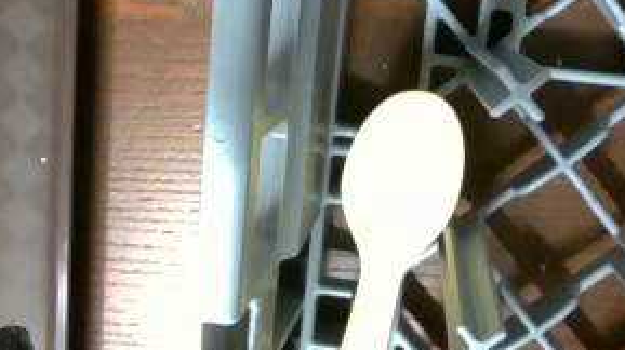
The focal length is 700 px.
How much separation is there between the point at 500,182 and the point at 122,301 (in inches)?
5.67

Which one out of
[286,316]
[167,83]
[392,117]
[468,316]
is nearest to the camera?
[468,316]

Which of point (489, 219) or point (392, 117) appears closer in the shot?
point (392, 117)

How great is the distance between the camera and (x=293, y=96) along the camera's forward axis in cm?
17.2

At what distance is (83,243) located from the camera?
262 mm

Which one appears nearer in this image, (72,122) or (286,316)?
(286,316)

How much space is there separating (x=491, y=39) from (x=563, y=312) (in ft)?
0.280

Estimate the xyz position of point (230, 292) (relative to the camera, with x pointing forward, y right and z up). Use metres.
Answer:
(0.146, -0.017, -0.024)

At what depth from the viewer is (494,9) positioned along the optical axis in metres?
0.203

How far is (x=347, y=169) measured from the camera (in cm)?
19.8

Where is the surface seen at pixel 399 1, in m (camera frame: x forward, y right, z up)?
(0.221, 0.028, 0.056)

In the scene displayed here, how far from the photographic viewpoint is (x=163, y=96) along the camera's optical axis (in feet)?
0.799

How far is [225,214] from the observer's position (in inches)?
5.56

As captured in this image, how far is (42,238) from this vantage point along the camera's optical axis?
0.260m

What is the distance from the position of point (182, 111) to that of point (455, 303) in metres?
0.123

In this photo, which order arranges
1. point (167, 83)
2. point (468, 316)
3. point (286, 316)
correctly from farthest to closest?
point (167, 83), point (286, 316), point (468, 316)

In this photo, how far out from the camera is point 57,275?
10.35 inches

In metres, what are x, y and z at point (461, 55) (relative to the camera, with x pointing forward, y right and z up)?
(0.210, 0.045, 0.037)

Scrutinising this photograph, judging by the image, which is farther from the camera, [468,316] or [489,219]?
[489,219]

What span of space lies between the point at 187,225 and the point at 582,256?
0.448 ft

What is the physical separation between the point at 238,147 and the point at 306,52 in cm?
4.9

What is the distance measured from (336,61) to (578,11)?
2.95 inches

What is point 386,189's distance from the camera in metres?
0.198
